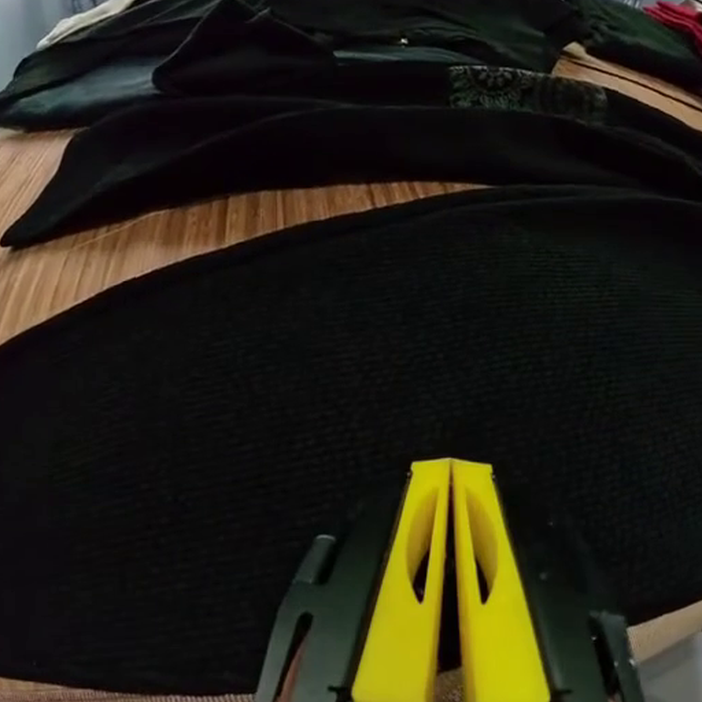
Input: Hey, which is nearer the camera, the spot at pixel 213,405 or the spot at pixel 439,233?
Output: The spot at pixel 213,405.
Input: The spot at pixel 302,344 or the spot at pixel 369,174: which one is farther away from the camera?
Output: The spot at pixel 369,174.
